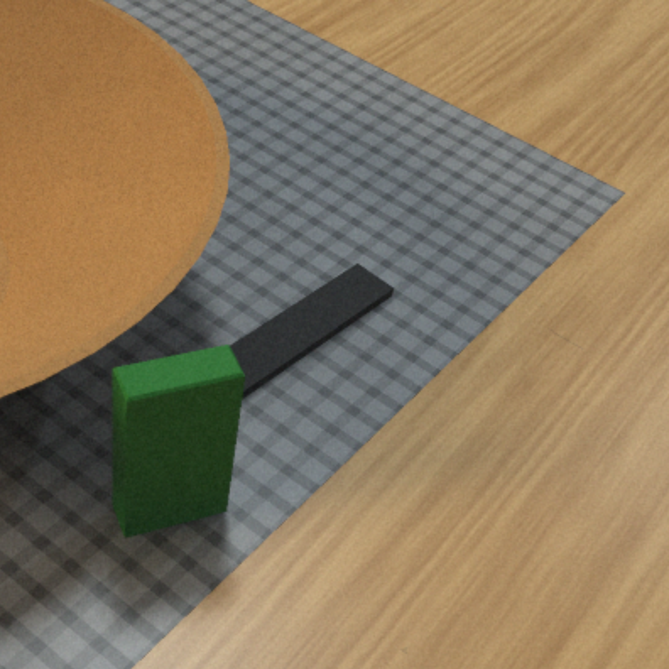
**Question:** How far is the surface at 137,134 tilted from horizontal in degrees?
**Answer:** about 40 degrees

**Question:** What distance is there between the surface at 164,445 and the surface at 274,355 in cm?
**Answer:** about 9 centimeters

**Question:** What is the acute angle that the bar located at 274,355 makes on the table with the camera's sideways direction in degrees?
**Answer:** about 49 degrees

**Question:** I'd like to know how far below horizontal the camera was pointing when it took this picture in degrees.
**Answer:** about 43 degrees

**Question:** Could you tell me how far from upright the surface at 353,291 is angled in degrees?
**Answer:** about 90 degrees

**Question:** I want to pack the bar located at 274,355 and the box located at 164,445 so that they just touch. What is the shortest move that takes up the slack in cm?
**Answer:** about 4 centimeters

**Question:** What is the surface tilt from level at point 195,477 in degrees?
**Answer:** about 90 degrees

